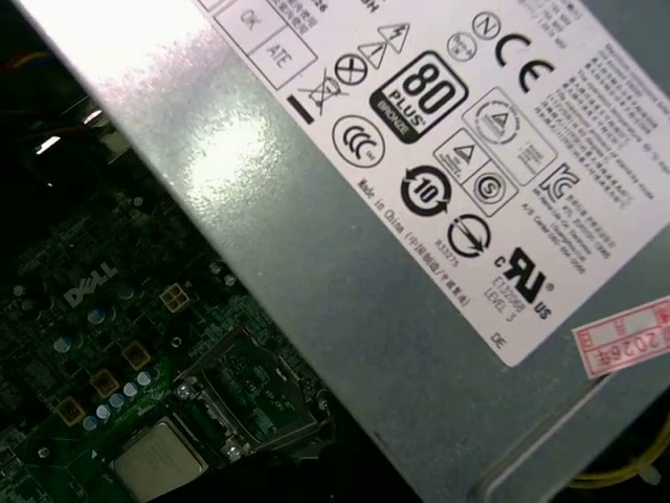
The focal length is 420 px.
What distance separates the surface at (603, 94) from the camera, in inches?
2.3 inches
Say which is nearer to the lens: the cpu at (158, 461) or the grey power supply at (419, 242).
the grey power supply
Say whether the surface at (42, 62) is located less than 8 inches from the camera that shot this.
yes
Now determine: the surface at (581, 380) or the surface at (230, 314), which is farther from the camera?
the surface at (230, 314)
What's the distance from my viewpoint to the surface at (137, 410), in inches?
7.3 inches
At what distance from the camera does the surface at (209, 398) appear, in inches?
7.4 inches
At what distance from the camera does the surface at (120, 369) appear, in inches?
7.4 inches
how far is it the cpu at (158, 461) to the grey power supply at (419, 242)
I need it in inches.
7.1 inches
